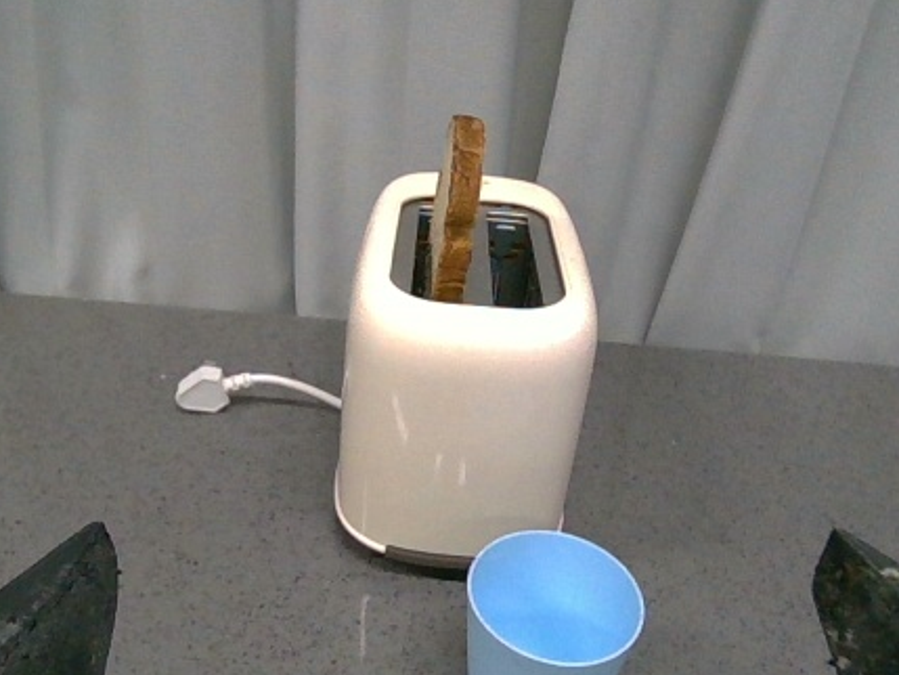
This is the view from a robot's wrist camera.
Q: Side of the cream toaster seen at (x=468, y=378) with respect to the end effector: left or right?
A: I'm going with right.
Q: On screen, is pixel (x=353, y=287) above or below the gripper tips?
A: Pixel (x=353, y=287) appears above the gripper tips in the 2D image.
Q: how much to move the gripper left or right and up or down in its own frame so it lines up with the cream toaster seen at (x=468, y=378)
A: Shift 3.2 centimeters right and 12.7 centimeters down.
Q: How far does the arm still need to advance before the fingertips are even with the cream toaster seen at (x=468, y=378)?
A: Around 28.0 centimeters to go.
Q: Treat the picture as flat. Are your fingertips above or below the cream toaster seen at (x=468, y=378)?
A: The fingertips appear below the cream toaster seen at (x=468, y=378) in the picture.
